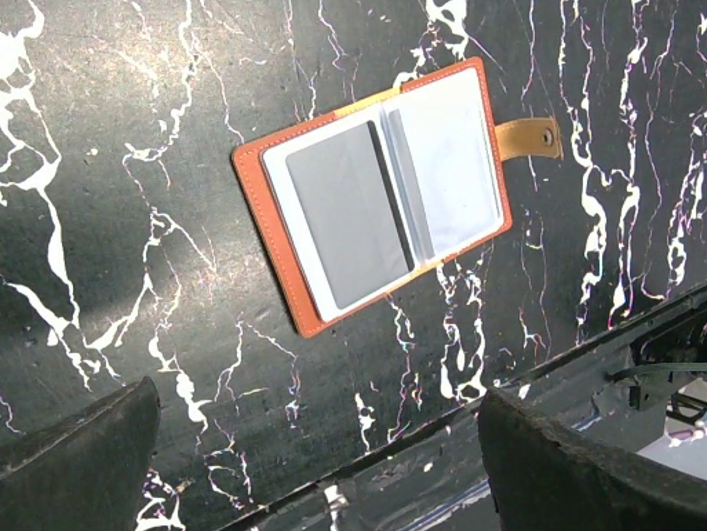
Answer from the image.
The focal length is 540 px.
Give the 3D distance separating the brown card holder seen at column 532, row 137 and the grey credit card seen at column 339, row 174. Answer: 4.9 inches
How long do you think the grey credit card is? Answer: 3.3 inches
